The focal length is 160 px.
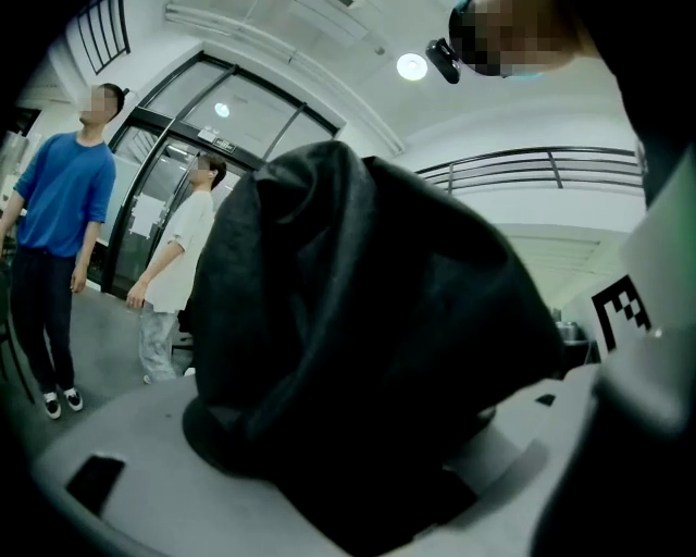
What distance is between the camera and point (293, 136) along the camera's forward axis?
2283mm

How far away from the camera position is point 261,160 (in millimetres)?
2038

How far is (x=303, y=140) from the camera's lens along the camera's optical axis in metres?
2.412

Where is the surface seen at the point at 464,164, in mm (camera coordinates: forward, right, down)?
(1818, 1770, -1709)

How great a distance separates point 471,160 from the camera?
5.690 feet

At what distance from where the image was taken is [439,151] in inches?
86.97

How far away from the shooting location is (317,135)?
2.530 meters

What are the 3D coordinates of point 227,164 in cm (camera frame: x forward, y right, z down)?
(181.1, -173.9, -169.8)

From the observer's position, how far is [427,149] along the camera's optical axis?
2422 mm

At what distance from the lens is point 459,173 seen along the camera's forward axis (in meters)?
1.861

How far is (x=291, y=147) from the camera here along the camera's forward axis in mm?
2320

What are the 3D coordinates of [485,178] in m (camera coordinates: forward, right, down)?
(1.538, 1.812, -1.307)
